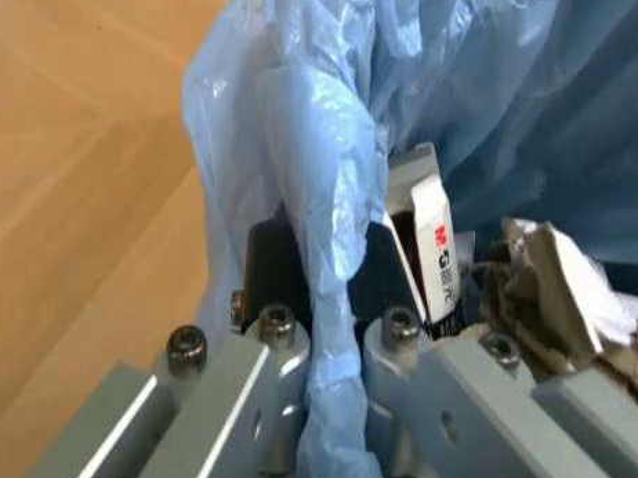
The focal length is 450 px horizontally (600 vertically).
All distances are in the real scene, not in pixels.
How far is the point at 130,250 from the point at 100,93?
23.1cm

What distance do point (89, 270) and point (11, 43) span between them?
38.0 centimetres

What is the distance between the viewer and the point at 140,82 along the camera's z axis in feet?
2.178

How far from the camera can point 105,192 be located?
22.24 inches

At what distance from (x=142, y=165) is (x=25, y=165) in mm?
157

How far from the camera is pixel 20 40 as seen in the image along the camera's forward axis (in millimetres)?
673

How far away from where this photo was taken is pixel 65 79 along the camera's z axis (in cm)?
64.7

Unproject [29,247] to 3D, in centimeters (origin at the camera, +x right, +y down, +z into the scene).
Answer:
(-35.1, 0.9, 51.4)

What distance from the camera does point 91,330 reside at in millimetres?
480

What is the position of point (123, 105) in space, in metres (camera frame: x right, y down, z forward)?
(-0.290, -0.149, 0.637)

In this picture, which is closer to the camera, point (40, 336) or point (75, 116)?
point (40, 336)

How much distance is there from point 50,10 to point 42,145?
25.1cm

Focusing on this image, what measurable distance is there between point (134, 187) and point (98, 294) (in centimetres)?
12.5

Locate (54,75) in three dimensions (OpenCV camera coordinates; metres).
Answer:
(-0.408, -0.190, 0.648)

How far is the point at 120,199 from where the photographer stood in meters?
0.562

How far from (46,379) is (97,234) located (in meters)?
0.144

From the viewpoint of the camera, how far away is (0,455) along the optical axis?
1.352ft

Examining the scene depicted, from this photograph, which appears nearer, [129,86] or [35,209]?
[35,209]

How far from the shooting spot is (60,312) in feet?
1.586

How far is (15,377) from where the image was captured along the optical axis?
1.460ft
